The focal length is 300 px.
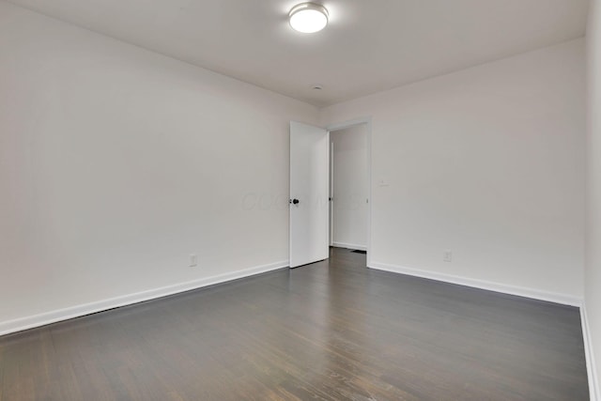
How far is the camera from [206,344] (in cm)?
209

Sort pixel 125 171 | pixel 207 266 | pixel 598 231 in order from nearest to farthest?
pixel 598 231 < pixel 125 171 < pixel 207 266

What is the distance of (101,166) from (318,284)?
251cm

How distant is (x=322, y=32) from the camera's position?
259 centimetres

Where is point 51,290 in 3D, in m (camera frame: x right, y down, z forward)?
(-2.03, 0.74, 2.41)

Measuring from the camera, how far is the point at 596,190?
1570mm

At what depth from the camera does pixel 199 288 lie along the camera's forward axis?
3.29 m

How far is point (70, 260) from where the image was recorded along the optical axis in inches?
98.3

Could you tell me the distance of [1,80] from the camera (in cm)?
220

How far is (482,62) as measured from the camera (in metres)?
3.17

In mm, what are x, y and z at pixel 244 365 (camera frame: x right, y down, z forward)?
(-345, 1020, 1825)

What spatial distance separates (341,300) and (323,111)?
3099 mm

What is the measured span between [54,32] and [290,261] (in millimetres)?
3424

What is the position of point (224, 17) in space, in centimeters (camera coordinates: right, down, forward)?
(-61, -147, 238)

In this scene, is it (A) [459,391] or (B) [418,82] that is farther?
(B) [418,82]

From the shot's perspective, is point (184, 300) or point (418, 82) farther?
point (418, 82)

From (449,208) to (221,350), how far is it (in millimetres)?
2887

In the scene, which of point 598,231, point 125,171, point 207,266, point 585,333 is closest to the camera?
point 598,231

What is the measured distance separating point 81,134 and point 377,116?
3427 millimetres

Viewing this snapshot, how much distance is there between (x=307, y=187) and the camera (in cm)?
445

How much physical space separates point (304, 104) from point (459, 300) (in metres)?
3.33

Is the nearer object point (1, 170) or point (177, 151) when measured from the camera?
point (1, 170)

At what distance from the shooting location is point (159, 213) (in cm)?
302
